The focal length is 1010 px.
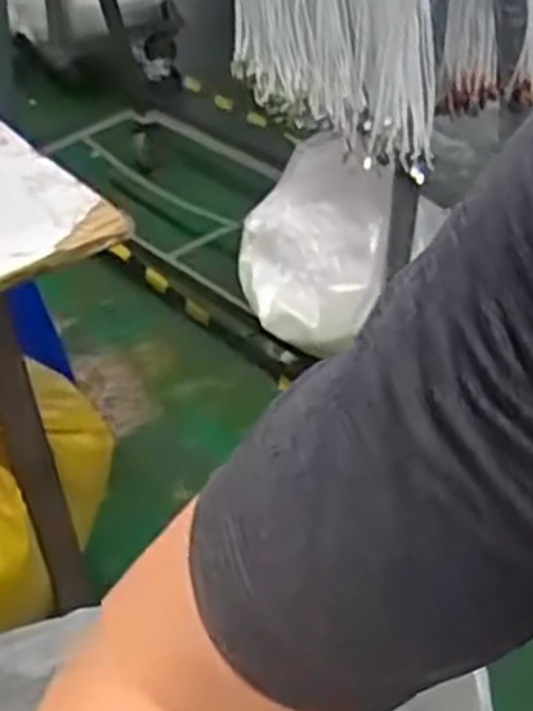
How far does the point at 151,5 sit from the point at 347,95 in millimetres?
1437

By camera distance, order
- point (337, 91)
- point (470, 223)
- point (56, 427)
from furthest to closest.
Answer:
point (337, 91)
point (56, 427)
point (470, 223)

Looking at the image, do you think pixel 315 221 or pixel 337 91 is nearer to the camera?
pixel 337 91

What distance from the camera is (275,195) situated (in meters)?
1.665

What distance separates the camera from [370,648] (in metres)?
0.293

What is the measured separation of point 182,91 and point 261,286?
1443mm

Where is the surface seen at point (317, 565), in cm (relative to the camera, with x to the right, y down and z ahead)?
(1.5, 5.9, 29.1)

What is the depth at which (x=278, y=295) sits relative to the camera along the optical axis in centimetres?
159.0

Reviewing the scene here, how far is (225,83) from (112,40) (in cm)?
33.4

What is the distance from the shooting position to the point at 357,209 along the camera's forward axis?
158.4 cm

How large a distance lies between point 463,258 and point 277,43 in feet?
4.157

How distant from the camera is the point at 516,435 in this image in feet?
0.851

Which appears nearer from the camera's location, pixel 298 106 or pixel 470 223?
pixel 470 223

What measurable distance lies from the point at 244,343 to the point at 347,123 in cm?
66.4

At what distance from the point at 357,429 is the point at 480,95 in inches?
52.33

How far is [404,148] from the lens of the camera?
137.0 centimetres

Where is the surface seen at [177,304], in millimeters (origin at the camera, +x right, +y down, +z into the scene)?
(-188, -109, 2151)

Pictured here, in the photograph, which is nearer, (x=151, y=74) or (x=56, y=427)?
(x=56, y=427)

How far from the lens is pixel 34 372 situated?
3.624 feet

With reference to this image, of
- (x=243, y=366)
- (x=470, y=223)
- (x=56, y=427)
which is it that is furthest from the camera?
(x=243, y=366)

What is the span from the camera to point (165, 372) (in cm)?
191.5

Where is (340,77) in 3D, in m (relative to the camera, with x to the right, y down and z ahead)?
(0.104, -0.395, 1.405)

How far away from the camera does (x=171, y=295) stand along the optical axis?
7.132 feet
